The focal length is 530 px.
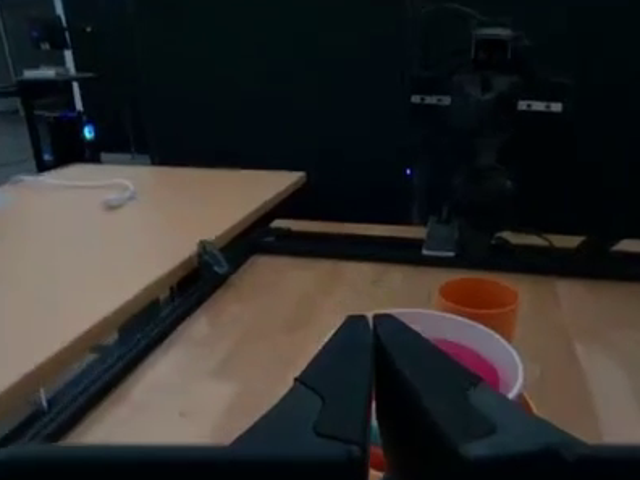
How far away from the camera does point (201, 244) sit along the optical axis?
2.632ft

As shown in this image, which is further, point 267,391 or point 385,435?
point 267,391

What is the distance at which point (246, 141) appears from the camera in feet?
4.659

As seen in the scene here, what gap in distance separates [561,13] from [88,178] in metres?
1.173

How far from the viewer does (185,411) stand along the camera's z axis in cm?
50.1

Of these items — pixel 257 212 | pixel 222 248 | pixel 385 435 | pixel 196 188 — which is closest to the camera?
pixel 385 435

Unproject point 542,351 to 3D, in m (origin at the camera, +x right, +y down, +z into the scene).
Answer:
(0.249, 0.125, 0.581)

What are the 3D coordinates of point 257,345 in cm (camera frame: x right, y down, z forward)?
(-7.3, 12.3, 60.9)

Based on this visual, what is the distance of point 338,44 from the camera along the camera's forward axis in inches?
50.16

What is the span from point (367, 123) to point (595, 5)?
0.537 metres

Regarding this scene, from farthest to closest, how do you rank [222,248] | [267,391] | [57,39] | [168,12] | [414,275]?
[57,39] > [168,12] > [222,248] > [414,275] > [267,391]

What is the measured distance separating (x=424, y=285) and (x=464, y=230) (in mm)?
111

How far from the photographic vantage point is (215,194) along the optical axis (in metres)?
1.171

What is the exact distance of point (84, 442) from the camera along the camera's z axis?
18.54 inches

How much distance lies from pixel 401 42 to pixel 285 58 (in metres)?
0.294

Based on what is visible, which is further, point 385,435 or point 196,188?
point 196,188

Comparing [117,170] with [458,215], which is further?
[117,170]

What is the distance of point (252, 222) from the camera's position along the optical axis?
107.1 cm

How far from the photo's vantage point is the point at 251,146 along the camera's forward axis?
1.419 m

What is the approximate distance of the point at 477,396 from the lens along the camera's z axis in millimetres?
69

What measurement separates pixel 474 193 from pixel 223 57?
34.97 inches

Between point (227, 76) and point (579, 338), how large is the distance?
3.619 feet

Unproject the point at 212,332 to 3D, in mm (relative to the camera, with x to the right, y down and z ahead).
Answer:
(-132, 113, 641)
